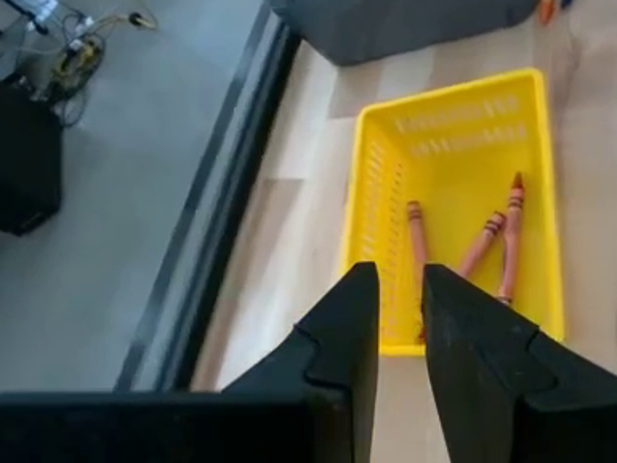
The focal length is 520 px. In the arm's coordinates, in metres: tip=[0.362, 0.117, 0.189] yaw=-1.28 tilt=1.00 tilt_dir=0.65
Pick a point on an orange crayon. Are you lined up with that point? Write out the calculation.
Orange crayon: at (494, 225)
Going straight down, the gripper lands at: (565, 419)
Error right in the image ≈ -0.017 m
Error up in the image ≈ 0.105 m
Image right, in the arm's axes = (cos(yaw), sin(yaw)) = (cos(-1.28), sin(-1.28)) = (0.287, -0.958)
Image up, in the arm's axes = (-sin(yaw), cos(yaw)) = (0.958, 0.287)
Move = error right · image right + error up · image up = -0.017 · (0.287, -0.958) + 0.105 · (0.958, 0.287) = (0.096, 0.046) m
Goal = tip + move = (0.362, 0.117) + (0.096, 0.046) = (0.458, 0.163) m
Distance to move = √(0.096² + 0.046²) = 0.106 m
Lined up (within 0.02 m)? 0.106 ≥ 0.02, so no
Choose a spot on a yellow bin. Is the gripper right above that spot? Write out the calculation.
Yellow bin: at (447, 141)
Going straight down, the gripper lands at: (565, 419)
Error right in the image ≈ -0.035 m
Error up in the image ≈ 0.165 m
Image right, in the arm's axes = (cos(yaw), sin(yaw)) = (cos(-1.28), sin(-1.28)) = (0.287, -0.958)
Image up, in the arm's axes = (-sin(yaw), cos(yaw)) = (0.958, 0.287)
Move = error right · image right + error up · image up = -0.035 · (0.287, -0.958) + 0.165 · (0.958, 0.287) = (0.148, 0.081) m
Goal = tip + move = (0.362, 0.117) + (0.148, 0.081) = (0.510, 0.198) m
Distance to move = √(0.148² + 0.081²) = 0.169 m
Lined up (within 0.02 m)? 0.169 ≥ 0.02, so no
